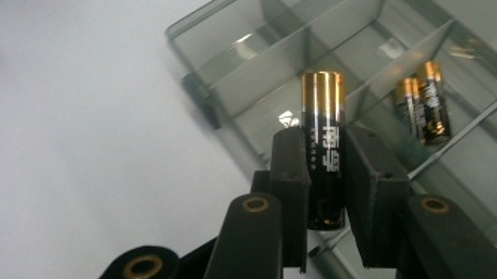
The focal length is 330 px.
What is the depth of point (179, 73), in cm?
22.0
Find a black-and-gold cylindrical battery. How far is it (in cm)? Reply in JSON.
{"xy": [435, 129], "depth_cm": 17.9}
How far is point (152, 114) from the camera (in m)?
0.21
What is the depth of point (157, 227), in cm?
18.5
